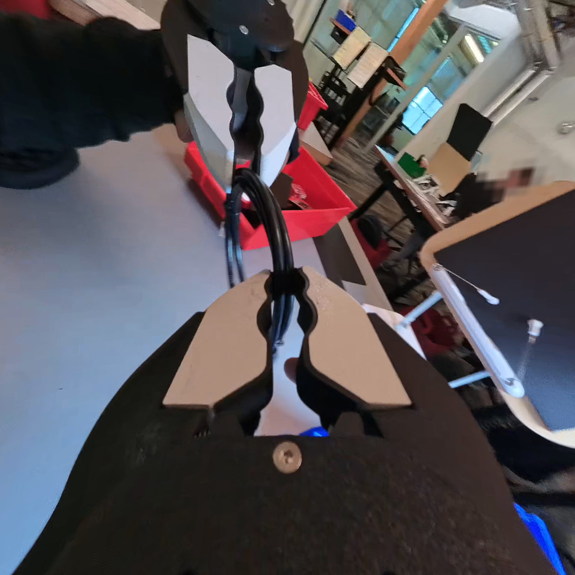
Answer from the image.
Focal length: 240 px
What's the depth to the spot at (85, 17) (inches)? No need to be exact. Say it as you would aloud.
nineteen inches
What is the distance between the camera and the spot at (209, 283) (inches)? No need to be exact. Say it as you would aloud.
thirteen inches
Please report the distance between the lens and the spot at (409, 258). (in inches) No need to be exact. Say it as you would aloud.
one hundred six inches
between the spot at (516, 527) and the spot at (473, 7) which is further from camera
the spot at (473, 7)
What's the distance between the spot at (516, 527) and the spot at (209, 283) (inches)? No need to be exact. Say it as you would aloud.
thirteen inches
